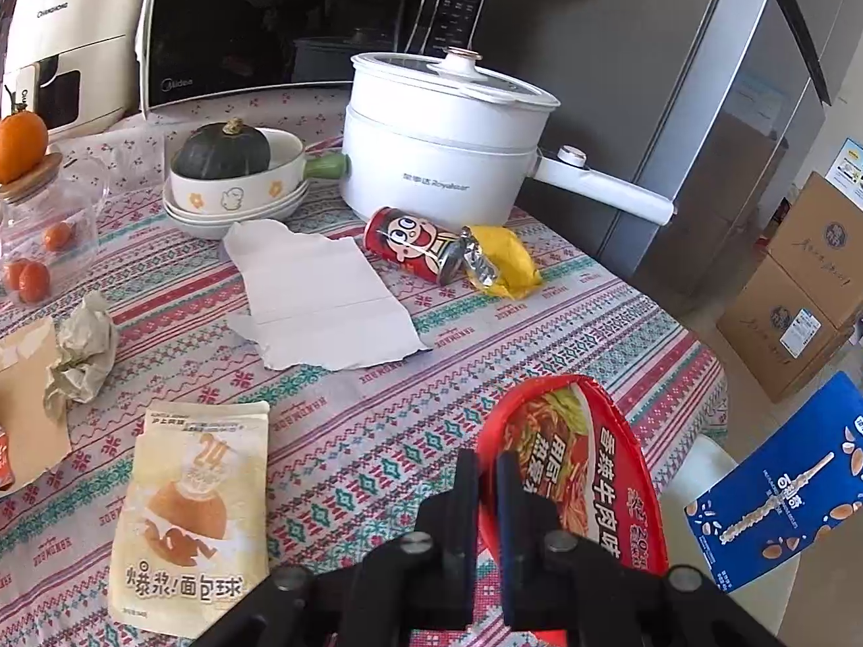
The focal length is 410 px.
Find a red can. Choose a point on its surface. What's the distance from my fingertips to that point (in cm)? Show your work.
Where the fingertips would meet: pixel (486, 466), depth: about 13.1 cm
Red can: pixel (406, 239), depth: about 34.2 cm
Forward = object depth - fingertip depth = 34.2 - 13.1 = 21.1 cm
Right of the fingertips: about -7.0 cm
Down from the fingertips: about -14.2 cm
Total distance = sqrt(forward^2 + right^2 + down^2) = sqrt(21.1^2 + (-7.0)^2 + (-14.2)^2) = 26.4 cm
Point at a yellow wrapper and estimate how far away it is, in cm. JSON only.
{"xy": [502, 245], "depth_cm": 38.1}
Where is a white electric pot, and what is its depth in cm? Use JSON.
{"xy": [439, 138], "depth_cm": 32.7}
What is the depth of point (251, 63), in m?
0.322
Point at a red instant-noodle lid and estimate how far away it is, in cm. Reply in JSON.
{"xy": [575, 445], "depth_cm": 15.7}
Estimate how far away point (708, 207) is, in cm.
59.7
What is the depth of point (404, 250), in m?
0.345
